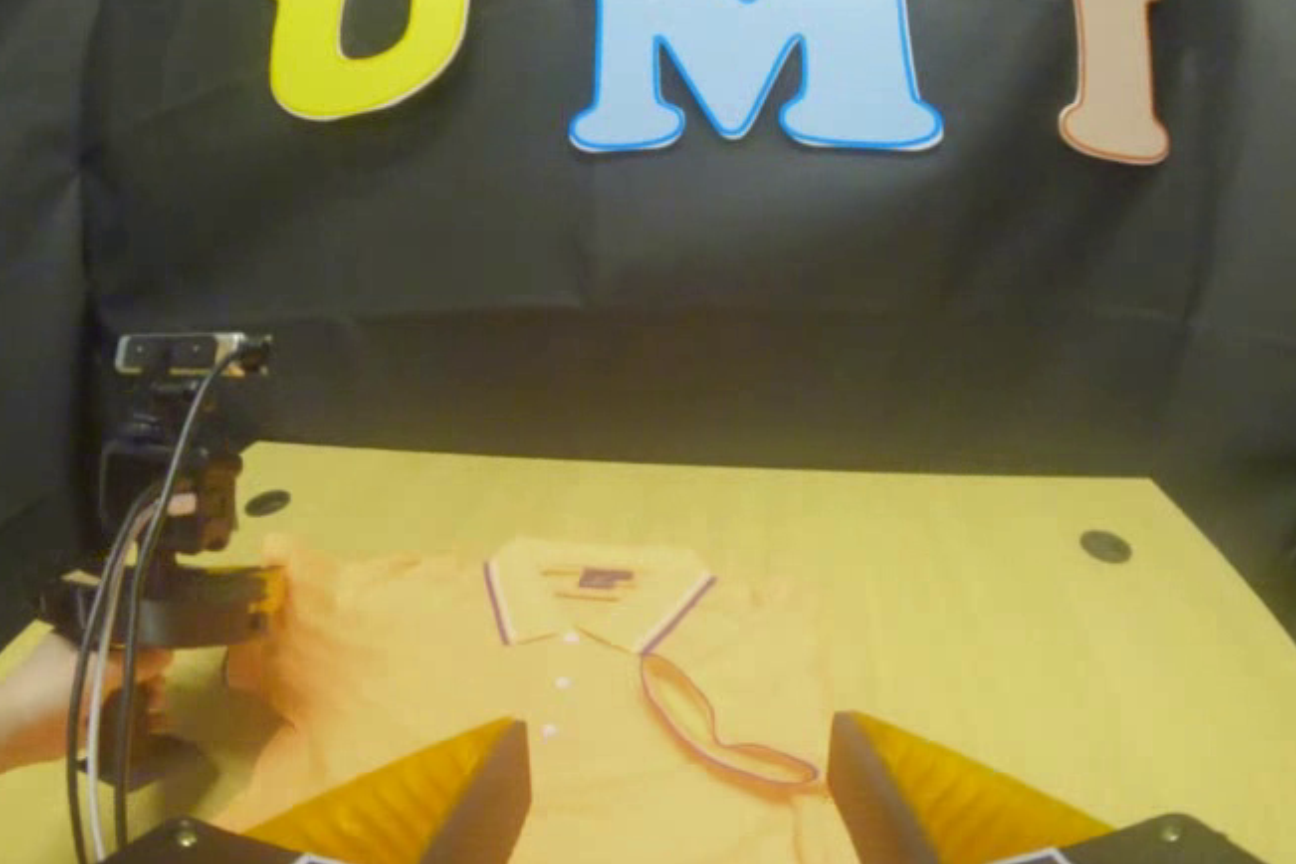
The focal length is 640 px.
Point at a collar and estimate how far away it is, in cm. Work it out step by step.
Location: (618, 594)
Edges: (488, 589), (695, 603)
Apparent size = sqrt((695 - 488)**2 + (603 - 589)**2) = 207 px
Real size ~ 15.0 cm
Depth = focal length * real size / apparent size = 640 * 15.0 / 207 = 46.4 cm
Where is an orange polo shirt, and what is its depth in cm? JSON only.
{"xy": [669, 809], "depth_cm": 28.3}
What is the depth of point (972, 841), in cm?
8.2
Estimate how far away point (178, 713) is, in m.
0.295
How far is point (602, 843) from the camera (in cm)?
26.2
